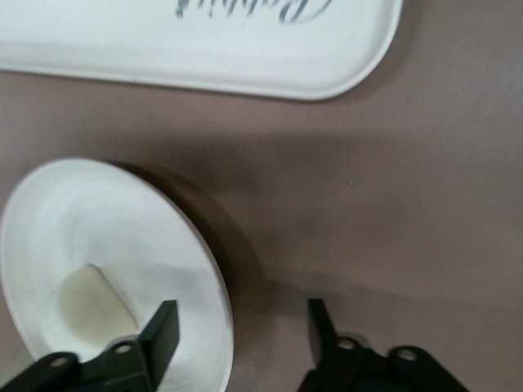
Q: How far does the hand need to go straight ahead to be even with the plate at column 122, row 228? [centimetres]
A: 4.6 cm.
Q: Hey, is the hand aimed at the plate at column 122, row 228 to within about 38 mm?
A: No.
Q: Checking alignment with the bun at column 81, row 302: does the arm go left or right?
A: Left.
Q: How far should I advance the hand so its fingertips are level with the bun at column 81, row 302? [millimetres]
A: 42 mm.
